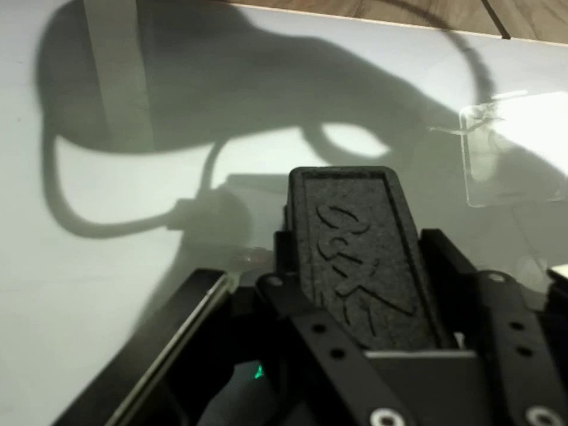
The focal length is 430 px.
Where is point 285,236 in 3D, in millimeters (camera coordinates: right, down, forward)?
(1, 8, 156)

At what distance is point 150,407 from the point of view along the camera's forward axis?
80 millimetres

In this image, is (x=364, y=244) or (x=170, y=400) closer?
(x=170, y=400)

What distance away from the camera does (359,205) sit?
170 mm

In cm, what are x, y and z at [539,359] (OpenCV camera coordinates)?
(5.0, 2.9, 8.5)

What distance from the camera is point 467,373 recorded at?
9.0 cm

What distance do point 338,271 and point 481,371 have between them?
0.060 meters

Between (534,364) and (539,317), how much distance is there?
0.123 ft

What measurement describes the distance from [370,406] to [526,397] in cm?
2.7

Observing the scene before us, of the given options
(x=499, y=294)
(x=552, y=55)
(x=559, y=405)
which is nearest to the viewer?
(x=559, y=405)

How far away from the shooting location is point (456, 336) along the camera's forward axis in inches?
5.23

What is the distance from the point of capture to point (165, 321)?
0.103m

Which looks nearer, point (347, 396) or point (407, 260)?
point (347, 396)

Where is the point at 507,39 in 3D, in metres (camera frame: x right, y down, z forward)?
(0.283, -0.219, 0.547)

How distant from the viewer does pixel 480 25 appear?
56.9 cm

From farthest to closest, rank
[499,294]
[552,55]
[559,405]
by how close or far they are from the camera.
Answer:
[552,55], [499,294], [559,405]

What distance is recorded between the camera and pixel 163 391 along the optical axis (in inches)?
3.30

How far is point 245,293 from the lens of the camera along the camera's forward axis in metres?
0.126

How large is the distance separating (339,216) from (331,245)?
1.5 centimetres

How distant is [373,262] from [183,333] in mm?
74

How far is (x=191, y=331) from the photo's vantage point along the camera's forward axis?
0.328ft

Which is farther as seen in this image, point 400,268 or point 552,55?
point 552,55

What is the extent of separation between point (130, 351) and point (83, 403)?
1.5 centimetres
